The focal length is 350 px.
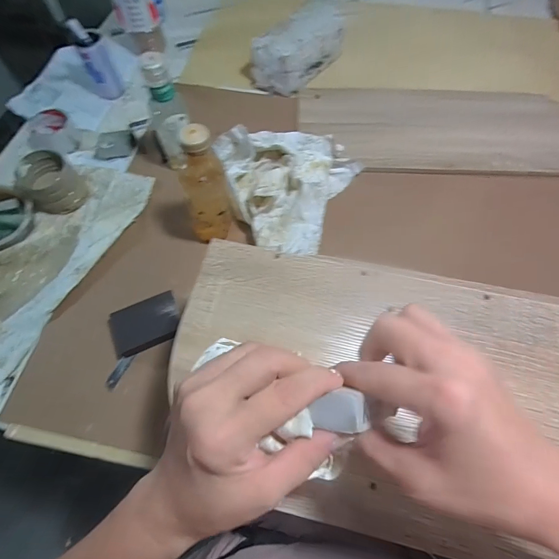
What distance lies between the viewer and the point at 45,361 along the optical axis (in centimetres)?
53.0

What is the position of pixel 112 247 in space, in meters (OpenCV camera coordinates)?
(-0.287, -0.056, 0.591)

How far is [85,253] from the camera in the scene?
23.05 inches

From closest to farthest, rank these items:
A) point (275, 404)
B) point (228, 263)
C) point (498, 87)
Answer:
point (275, 404), point (228, 263), point (498, 87)

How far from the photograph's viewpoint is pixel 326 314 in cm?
35.2

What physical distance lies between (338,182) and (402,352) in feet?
1.706

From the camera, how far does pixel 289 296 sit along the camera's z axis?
36.1cm

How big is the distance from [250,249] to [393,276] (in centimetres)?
16.0

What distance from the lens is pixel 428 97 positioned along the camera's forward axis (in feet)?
2.589

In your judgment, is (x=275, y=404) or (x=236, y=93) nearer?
(x=275, y=404)

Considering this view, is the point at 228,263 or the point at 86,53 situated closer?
the point at 228,263

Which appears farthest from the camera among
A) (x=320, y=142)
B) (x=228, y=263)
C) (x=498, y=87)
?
(x=498, y=87)

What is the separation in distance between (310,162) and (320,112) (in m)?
0.243

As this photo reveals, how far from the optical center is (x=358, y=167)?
2.145ft

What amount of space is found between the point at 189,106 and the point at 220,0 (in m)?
0.433

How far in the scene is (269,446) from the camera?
0.204 m

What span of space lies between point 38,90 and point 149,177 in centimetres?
41.3

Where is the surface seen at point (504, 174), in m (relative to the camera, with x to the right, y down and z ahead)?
(0.426, -0.199, 0.654)

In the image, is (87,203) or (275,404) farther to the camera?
(87,203)

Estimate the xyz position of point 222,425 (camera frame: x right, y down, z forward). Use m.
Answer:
(-0.028, 0.073, 0.172)

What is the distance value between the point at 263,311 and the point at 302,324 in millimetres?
42

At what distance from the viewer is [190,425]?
0.588ft

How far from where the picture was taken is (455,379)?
0.169 meters
